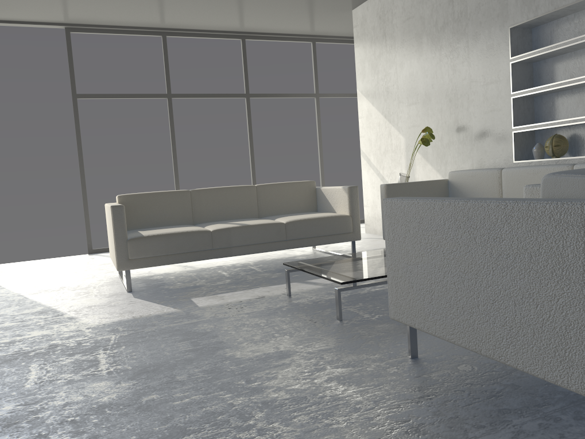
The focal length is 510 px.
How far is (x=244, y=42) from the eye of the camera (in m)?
6.27

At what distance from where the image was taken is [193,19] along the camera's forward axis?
5.61 metres

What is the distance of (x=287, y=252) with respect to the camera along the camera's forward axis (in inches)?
187

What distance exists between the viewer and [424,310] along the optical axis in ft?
5.40

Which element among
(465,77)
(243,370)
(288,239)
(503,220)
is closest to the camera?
(503,220)

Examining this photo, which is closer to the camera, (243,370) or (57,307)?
(243,370)

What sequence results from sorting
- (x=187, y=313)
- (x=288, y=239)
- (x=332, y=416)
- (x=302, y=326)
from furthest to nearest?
(x=288, y=239) → (x=187, y=313) → (x=302, y=326) → (x=332, y=416)

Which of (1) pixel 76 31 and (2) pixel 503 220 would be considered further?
(1) pixel 76 31

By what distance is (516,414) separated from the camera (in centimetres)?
140

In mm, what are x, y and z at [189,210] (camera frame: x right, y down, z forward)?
(-842, -77, 4149)

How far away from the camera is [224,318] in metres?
2.61

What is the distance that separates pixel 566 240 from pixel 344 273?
1.50 m

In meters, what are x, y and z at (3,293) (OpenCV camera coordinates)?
(-2.11, 0.54, 3.72)

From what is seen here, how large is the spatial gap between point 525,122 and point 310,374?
2.92 metres

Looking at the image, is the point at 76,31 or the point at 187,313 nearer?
the point at 187,313

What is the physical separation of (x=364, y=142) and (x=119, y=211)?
3149mm

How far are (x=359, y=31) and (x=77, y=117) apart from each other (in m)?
3.23

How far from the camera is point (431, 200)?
1.57 metres

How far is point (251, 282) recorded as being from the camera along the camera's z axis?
3478 millimetres

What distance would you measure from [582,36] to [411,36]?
1.81 m

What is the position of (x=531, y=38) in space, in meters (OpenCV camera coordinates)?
(1.78, -1.35, 3.79)

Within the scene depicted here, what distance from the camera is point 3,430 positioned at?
1.52 m

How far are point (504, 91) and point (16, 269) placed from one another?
463cm
